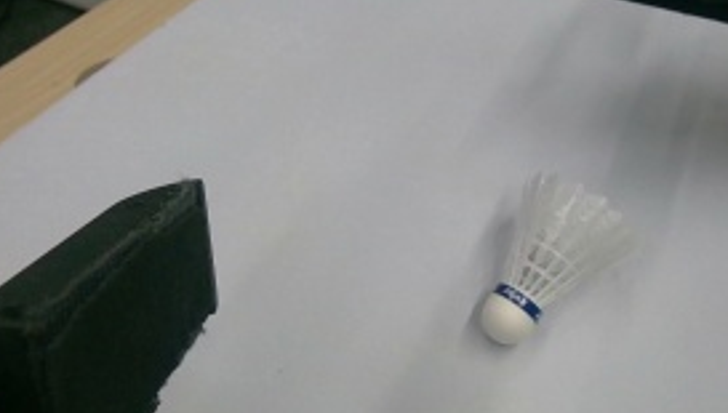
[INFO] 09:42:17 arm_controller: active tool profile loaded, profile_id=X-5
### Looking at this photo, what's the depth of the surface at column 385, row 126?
38.6 cm

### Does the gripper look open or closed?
The gripper looks open, with nothing held against the dark finger in view.

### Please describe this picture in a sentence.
A white shuttlecock with a blue band lies on a pale surface with a light wooden edge at one corner, and a dark gripper finger reaches in from the left.

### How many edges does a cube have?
Twelve edges

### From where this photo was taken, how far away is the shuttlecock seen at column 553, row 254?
28.2 cm

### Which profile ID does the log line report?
The log line reports profile ID X-5.

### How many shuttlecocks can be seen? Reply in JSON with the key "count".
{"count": 1}

